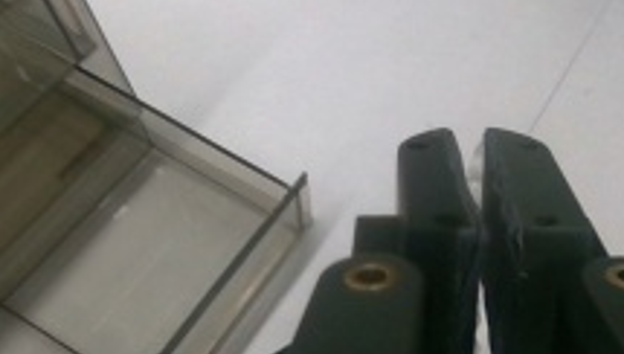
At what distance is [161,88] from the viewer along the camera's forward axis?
0.262 m

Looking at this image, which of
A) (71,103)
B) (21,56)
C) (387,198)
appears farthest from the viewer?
(71,103)

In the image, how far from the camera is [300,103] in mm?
253

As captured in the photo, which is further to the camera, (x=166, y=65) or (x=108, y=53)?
(x=166, y=65)

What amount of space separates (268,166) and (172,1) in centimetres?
9.6

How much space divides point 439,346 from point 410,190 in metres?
0.024

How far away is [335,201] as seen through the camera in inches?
8.95

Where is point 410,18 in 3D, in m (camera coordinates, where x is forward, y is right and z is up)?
(0.274, 0.043, 0.067)

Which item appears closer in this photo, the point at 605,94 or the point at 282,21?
the point at 605,94

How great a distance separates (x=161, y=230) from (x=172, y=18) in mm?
100

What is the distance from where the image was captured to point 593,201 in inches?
8.55

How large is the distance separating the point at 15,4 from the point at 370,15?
0.135 metres

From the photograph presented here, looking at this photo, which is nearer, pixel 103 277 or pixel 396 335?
pixel 396 335

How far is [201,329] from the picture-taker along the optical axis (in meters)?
0.206

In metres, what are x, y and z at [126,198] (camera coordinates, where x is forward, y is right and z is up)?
(0.236, -0.063, -0.008)

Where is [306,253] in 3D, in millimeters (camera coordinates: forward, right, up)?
(217, -1, -26)

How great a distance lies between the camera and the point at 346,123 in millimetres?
246

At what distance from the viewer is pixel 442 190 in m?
0.095

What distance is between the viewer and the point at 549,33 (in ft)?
0.867

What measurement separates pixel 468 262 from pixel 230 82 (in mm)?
190

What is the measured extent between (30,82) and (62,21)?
21 millimetres

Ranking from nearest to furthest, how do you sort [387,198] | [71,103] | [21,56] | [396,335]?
[396,335] < [21,56] < [387,198] < [71,103]

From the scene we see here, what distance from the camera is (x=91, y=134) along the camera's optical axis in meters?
0.252
